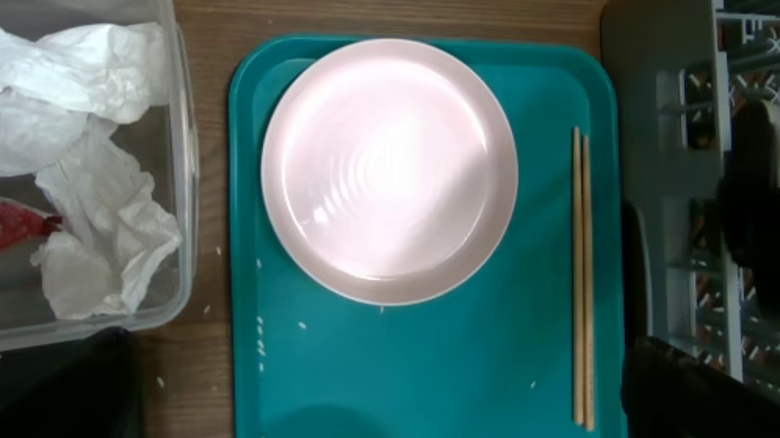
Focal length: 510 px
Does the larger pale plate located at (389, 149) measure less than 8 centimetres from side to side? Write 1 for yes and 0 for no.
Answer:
0
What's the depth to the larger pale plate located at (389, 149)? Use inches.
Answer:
14.8 inches
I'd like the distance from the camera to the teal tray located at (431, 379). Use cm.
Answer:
38.3 centimetres
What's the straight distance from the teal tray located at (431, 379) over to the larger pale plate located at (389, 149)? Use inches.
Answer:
6.9 inches
